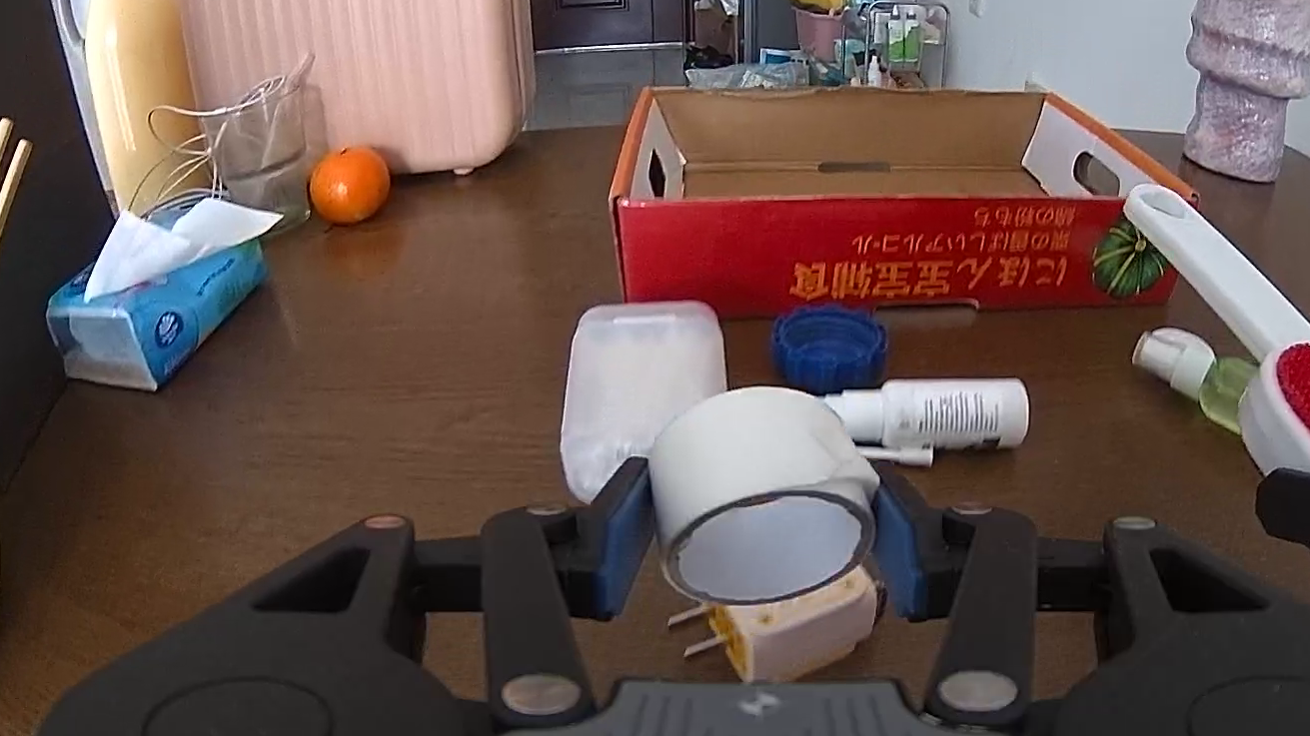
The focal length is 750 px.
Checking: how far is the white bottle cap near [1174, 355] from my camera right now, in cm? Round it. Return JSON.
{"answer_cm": 33}
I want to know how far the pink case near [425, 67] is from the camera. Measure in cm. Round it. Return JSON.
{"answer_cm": 53}
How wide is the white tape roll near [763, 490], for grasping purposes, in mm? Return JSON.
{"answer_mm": 40}
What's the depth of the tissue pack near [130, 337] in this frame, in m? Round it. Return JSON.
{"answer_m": 0.30}
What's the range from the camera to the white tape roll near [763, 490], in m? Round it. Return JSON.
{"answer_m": 0.12}
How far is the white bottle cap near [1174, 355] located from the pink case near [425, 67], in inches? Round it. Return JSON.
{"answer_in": 22}
